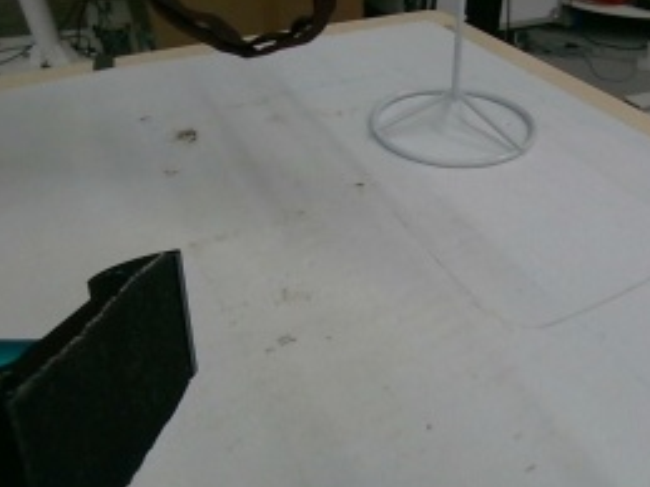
Estimate how far from the lens point [237, 415] is. Answer in centimeters. Just the number.
24.5
Report the depth value at point [483, 204]. Answer in centimeters. Just the number.
35.8
What is the distance between the camera and point [89, 224] in centimeters? Just the number.
36.7
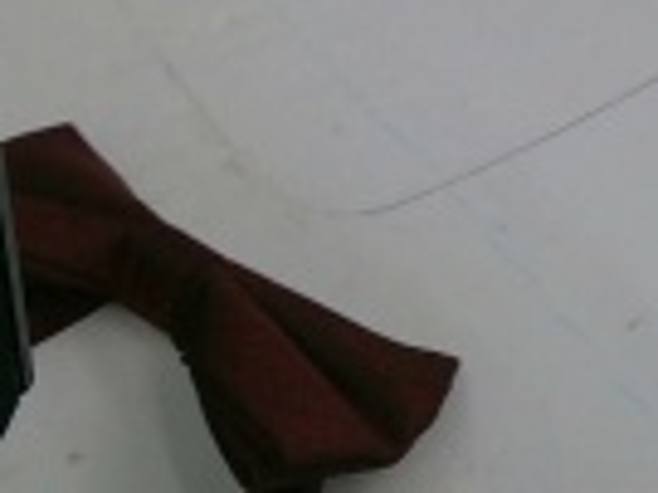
Estimate how far from the lens point [431, 143] is. Answer in centimeters. Just the number.
26.7
Report the depth value at point [480, 163]. Answer in centimeters. Just the number.
26.3
What is the distance between the camera and point [577, 490] in centimeters? Just the number.
21.0
